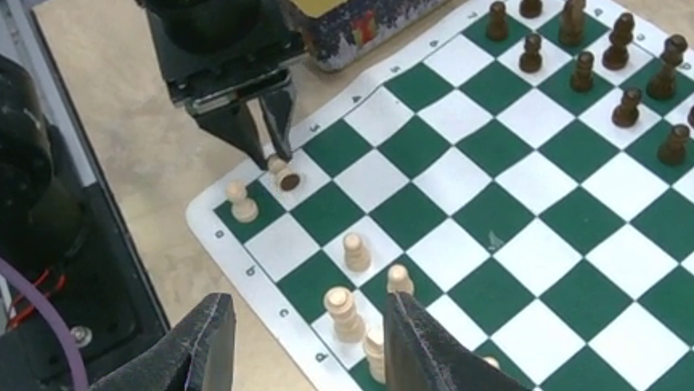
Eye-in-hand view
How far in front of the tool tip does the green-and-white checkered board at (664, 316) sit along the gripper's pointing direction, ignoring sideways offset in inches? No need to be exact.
5
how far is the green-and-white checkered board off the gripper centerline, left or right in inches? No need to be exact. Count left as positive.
-8
